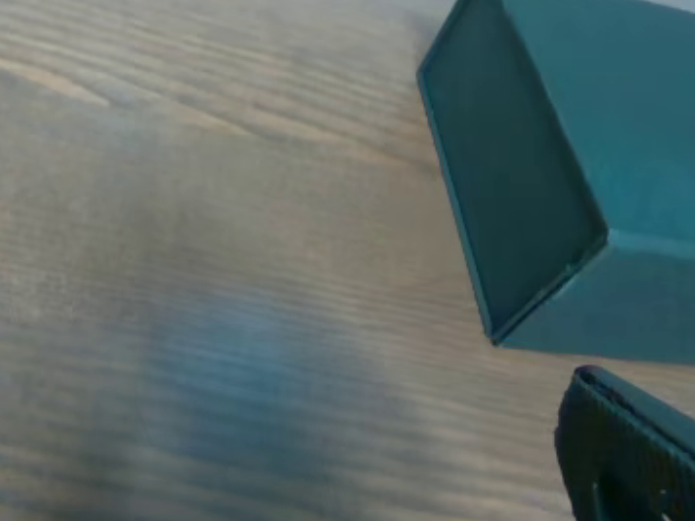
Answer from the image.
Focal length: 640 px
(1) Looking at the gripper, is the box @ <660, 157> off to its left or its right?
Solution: The answer is right.
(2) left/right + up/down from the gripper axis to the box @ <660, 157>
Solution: Move the gripper 16.0 cm right and 3.3 cm down.
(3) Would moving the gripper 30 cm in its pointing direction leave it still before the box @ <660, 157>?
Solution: no
